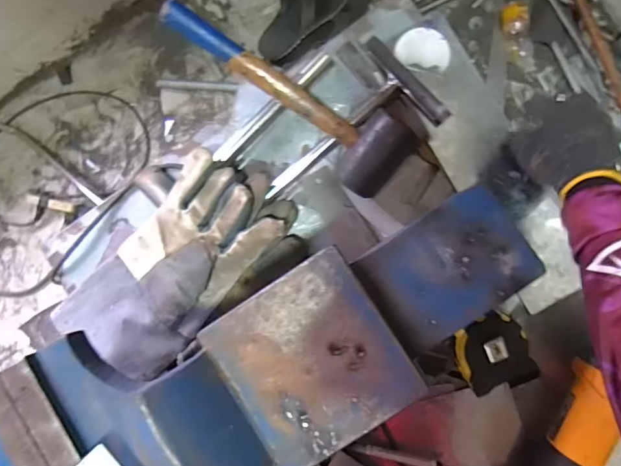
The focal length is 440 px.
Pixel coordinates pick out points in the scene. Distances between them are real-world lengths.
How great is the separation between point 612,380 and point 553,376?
0.23 meters

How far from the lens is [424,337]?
39.7cm

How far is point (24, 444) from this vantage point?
33.8cm

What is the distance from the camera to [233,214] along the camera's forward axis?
1.718ft

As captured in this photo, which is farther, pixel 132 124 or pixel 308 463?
pixel 132 124

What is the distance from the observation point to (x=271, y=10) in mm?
1122

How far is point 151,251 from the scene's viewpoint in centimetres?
56.1

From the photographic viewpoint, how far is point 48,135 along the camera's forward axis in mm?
1182

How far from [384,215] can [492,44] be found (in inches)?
28.08

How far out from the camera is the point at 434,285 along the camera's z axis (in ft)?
1.30

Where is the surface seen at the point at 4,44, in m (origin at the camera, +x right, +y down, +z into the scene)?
(-0.724, -0.446, 1.041)

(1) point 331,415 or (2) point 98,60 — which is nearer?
(1) point 331,415

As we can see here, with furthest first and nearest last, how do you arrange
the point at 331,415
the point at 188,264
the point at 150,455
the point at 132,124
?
the point at 132,124, the point at 188,264, the point at 331,415, the point at 150,455

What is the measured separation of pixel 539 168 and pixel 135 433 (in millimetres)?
442

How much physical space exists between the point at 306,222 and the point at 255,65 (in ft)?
0.68

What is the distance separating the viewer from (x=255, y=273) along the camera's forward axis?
0.56 m

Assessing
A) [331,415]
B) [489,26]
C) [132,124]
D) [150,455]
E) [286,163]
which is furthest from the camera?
[132,124]

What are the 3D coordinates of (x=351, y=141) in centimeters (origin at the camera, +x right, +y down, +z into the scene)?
(4.8, -10.7, 50.9)

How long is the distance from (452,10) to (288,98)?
2.506ft

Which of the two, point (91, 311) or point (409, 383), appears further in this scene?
point (91, 311)

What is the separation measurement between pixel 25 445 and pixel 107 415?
5.9cm

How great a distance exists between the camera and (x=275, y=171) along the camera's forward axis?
0.57m

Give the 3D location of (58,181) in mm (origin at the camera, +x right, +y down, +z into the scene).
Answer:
(-669, -136, 1173)
